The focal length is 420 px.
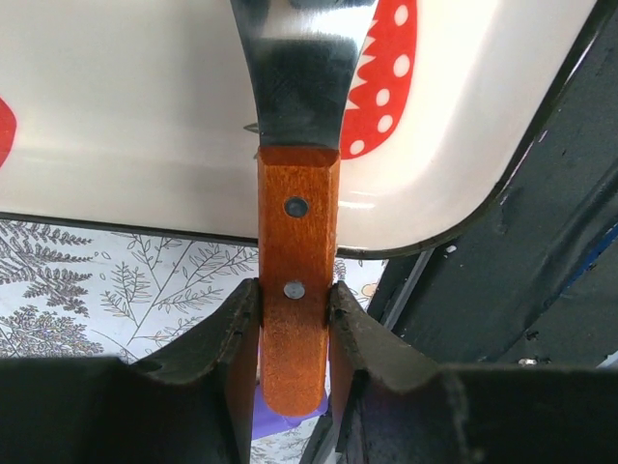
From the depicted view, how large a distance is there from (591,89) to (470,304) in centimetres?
11.2

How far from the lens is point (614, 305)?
8.01 inches

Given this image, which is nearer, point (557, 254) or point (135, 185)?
point (135, 185)

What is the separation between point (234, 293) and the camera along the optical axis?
125 mm

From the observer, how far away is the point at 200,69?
125 mm

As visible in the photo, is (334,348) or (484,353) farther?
(484,353)

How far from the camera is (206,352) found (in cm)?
8.0

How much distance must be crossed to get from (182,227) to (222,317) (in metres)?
0.06

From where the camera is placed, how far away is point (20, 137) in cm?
14.1

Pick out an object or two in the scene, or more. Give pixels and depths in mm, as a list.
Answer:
- tray (128, 116): 136 mm

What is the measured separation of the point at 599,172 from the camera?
15.2cm

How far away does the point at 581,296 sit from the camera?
0.649 ft

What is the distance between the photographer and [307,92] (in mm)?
105

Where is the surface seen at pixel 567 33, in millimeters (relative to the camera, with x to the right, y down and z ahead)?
(65, -50, 105)

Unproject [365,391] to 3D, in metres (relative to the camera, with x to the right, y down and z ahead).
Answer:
(0.008, 0.024, 0.062)

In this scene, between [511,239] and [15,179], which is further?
[511,239]

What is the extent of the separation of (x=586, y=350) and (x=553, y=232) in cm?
10.3

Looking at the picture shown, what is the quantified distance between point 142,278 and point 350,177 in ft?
0.38
